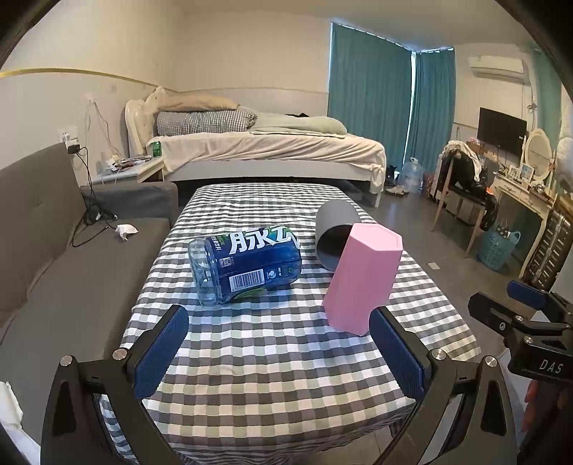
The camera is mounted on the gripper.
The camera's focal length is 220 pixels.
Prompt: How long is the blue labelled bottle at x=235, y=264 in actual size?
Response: Approximately 10.7 centimetres.

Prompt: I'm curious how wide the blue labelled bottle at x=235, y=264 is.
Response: Approximately 6.1 centimetres.

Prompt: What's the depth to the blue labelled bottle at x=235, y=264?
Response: Approximately 19.9 centimetres.

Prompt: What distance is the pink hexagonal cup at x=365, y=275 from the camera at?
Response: Approximately 16.9 centimetres.

